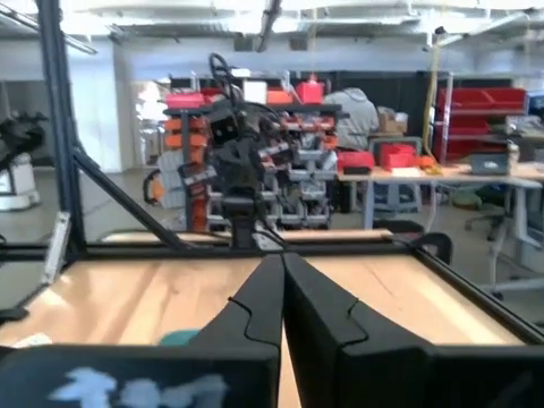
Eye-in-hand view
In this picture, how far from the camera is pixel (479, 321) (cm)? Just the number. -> 54.7
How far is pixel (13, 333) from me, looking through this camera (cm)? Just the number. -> 48.5
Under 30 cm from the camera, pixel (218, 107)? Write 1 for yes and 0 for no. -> 0
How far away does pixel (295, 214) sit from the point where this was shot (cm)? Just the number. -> 241.5
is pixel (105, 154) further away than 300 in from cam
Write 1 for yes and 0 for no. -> 0
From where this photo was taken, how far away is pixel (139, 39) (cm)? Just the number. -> 449.3
